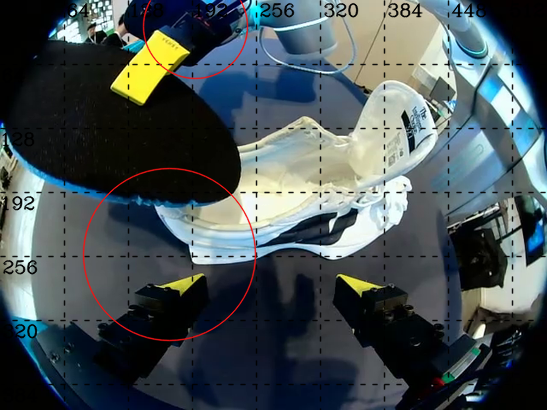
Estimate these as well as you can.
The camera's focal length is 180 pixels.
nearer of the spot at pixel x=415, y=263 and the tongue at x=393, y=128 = tongue at x=393, y=128
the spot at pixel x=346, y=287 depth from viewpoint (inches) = 3.7
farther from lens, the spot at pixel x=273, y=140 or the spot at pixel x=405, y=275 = spot at pixel x=405, y=275
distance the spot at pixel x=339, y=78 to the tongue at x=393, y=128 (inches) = 19.7
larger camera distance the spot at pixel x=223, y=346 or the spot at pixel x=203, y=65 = spot at pixel x=203, y=65
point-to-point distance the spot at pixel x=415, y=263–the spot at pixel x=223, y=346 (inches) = 11.7
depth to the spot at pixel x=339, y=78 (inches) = 17.0
